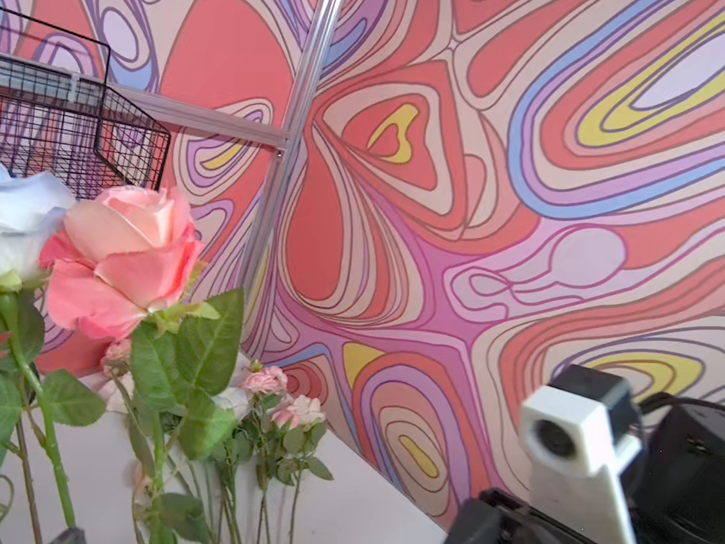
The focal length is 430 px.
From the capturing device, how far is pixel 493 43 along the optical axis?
726 millimetres

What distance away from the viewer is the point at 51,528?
18.18 inches

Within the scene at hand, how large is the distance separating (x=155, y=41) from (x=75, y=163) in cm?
20.4

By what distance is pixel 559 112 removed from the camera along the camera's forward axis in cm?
69.0

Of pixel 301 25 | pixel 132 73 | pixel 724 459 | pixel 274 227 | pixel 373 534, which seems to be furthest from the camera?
pixel 274 227

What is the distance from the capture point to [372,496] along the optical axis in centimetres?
75.5

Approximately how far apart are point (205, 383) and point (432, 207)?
2.059 feet

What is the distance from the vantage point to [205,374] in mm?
215

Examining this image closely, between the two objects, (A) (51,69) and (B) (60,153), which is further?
(B) (60,153)

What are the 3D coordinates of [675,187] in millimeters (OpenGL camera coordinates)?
(398, 99, -636)

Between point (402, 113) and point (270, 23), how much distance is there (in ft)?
0.900

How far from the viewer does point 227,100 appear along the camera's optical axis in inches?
30.05

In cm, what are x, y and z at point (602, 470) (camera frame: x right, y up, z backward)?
(10.8, -8.6, -21.0)

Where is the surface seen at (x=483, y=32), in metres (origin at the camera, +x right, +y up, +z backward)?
(0.180, 0.341, -0.731)

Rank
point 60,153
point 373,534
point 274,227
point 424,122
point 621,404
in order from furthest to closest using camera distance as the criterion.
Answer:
point 274,227, point 424,122, point 373,534, point 60,153, point 621,404

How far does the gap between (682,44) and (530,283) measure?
326 millimetres

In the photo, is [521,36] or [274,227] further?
[274,227]

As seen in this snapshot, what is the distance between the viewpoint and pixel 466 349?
77.7 cm

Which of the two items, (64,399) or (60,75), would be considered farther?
(60,75)

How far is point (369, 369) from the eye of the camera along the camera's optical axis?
875 millimetres

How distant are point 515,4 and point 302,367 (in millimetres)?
716

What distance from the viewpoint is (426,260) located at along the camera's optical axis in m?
0.800

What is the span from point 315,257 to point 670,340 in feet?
1.942
